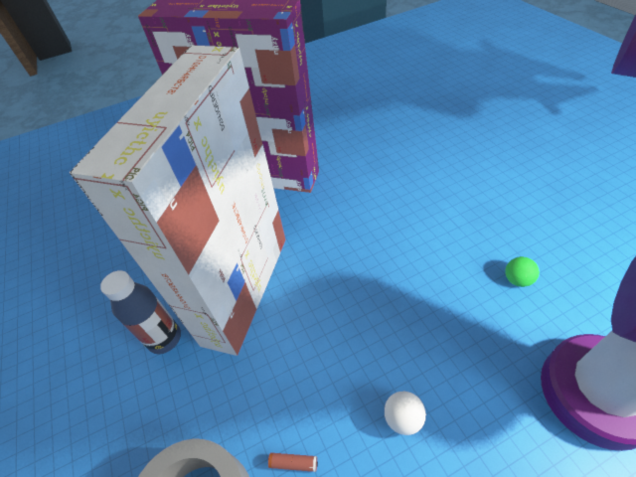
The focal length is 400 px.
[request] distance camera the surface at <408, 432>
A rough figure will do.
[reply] It's 0.41 meters away.
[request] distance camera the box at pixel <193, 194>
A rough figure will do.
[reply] 0.35 meters.
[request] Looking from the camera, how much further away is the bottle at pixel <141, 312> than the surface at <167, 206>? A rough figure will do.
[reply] by 0.13 meters
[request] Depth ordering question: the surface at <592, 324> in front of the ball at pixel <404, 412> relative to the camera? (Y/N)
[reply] N
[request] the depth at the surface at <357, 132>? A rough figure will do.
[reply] Roughly 0.77 meters from the viewpoint.
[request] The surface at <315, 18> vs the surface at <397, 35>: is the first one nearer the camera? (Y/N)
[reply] N
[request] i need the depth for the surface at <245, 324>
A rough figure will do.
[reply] About 0.51 meters from the camera.
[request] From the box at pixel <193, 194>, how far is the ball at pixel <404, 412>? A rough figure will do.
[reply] Straight line: 0.30 meters.
